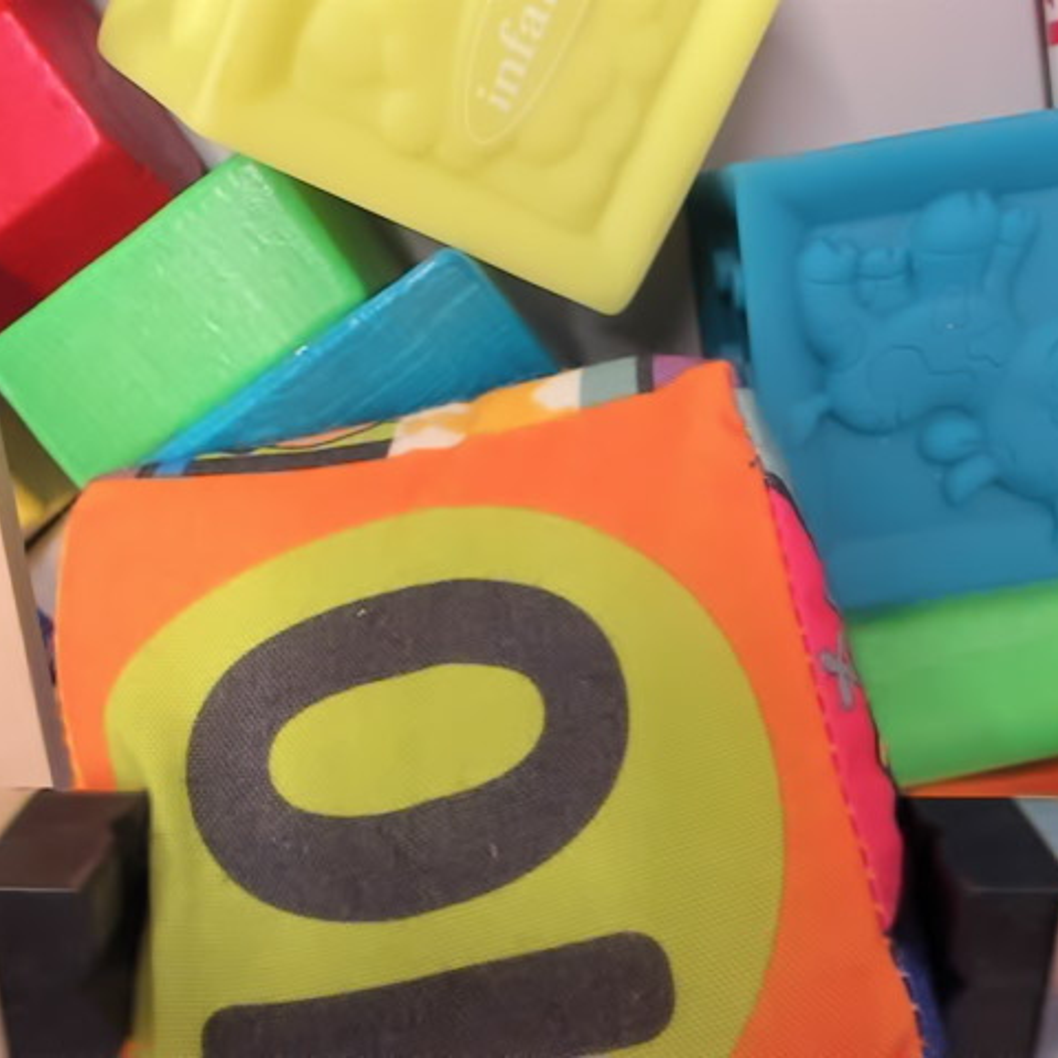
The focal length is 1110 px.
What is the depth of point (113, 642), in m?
0.10
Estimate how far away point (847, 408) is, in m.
0.13
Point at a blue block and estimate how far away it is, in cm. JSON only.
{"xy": [970, 318], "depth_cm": 13.0}
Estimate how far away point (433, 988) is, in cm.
9.0
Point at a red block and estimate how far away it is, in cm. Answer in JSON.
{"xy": [65, 155], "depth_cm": 14.0}
